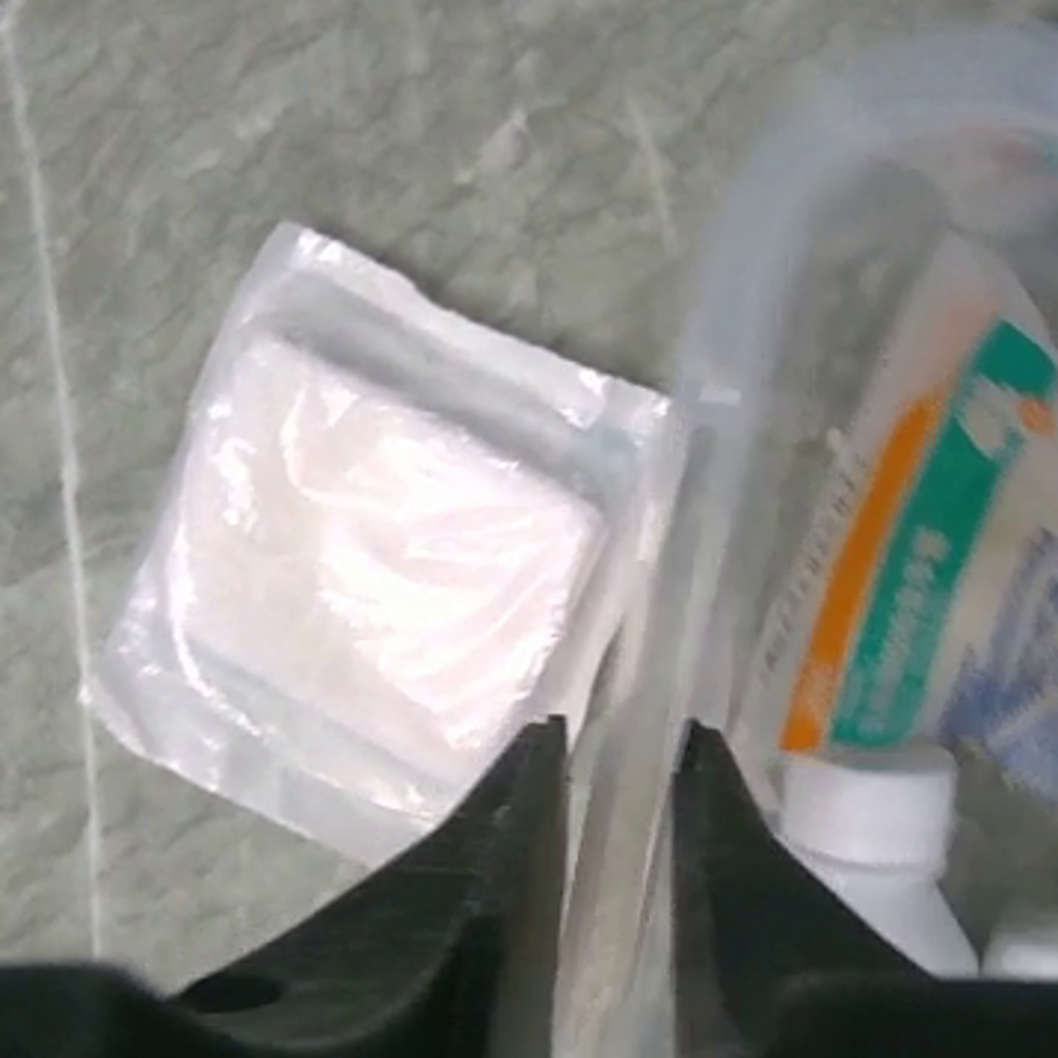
Prompt: Left or right: in which direction does the white bottle near (869, 795) need to move to be horizontally centred, with the camera kept still?
1) right
2) left
Response: 2

Prompt: The square white gauze packet near (371, 611) is the target. Which way does the white bottle near (869, 795) have to move in the image to reach it, right or left?
1) left
2) right
Response: 1

Prompt: Given a maximum jaw aperture of 40 mm, is the square white gauze packet near (371, 611) too wide to be grasped between the jaws?
1) Yes
2) No
Response: 1

Prompt: If the square white gauze packet near (371, 611) were slid to the white bottle near (869, 795), which way would it move in the image, down or up?
1) down
2) up
Response: 1

